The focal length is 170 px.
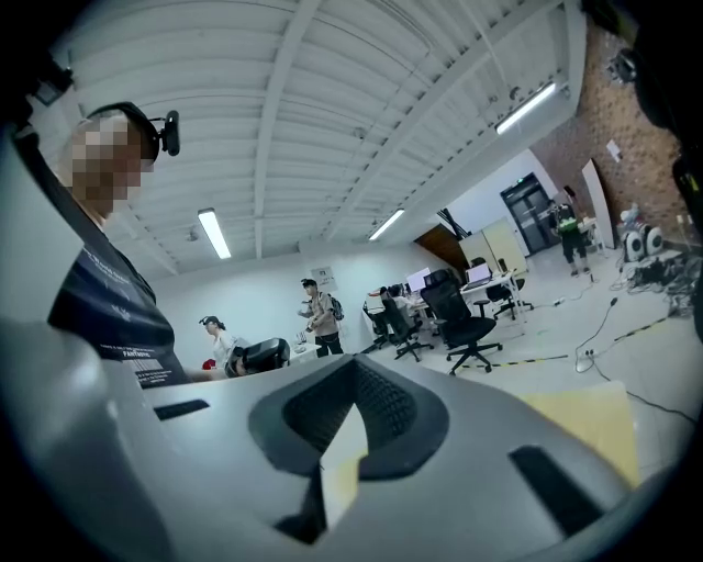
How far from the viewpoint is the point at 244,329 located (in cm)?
256.3

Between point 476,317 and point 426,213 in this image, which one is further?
point 426,213

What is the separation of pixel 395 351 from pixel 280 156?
341.0 centimetres

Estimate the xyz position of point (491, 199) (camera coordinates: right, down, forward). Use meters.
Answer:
(5.706, -3.248, 5.309)

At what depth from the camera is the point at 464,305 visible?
1713 millimetres

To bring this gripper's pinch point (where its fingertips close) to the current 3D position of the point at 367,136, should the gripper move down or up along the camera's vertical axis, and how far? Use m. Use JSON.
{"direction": "up", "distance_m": 1.720}

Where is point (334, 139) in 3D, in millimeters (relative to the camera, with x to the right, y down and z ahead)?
(-217, -1537, 1529)

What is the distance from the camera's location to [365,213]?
332.5 cm

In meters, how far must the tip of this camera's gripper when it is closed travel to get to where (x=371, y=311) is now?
2.323

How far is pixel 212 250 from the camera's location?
7.935 ft

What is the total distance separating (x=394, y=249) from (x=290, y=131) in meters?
4.221

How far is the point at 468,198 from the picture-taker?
563.7 cm

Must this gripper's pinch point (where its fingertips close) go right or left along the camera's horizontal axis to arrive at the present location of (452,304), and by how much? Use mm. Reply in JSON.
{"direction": "right", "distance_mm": 1145}

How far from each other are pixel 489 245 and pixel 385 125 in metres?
4.617

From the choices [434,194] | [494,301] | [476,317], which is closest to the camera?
[476,317]

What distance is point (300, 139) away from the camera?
1.389 m

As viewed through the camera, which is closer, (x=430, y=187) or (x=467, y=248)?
(x=430, y=187)

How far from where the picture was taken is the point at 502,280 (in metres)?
1.454

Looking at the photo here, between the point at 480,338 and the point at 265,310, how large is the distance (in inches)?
127.80

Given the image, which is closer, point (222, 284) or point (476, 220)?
point (222, 284)

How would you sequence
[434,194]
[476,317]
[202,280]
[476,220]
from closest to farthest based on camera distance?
[476,317] → [202,280] → [434,194] → [476,220]

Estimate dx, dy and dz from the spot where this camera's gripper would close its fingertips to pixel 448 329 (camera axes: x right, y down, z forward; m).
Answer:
(1.006, 0.501, 1.458)

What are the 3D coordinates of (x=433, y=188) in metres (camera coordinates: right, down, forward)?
(1.560, -1.755, 2.841)

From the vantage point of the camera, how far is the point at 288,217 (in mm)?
2591

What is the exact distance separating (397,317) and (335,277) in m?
1.820

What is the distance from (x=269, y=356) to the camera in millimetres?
246

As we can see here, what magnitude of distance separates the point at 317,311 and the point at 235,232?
74.33 inches
